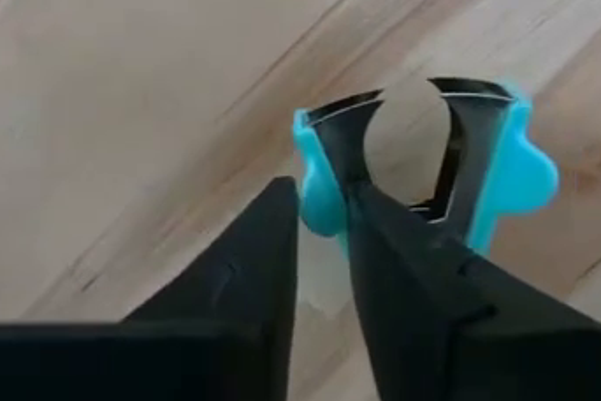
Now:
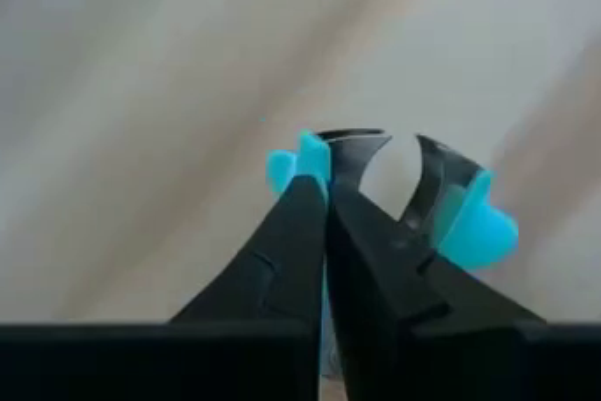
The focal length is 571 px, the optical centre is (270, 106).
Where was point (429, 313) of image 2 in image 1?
on the gripper
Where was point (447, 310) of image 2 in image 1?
on the gripper
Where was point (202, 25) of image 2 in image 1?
out of view
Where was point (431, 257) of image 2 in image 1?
on the gripper
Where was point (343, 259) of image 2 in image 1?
on the gripper
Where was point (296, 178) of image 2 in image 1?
on the gripper
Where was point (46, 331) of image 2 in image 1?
on the gripper
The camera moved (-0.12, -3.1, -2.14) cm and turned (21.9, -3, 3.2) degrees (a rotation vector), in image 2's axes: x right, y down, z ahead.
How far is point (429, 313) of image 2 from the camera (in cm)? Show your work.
In image 1: it moves with the camera, so can't triangulate
Depth ~ 6.0 cm
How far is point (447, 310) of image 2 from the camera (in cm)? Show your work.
In image 1: it moves with the camera, so can't triangulate
Depth ~ 6.0 cm
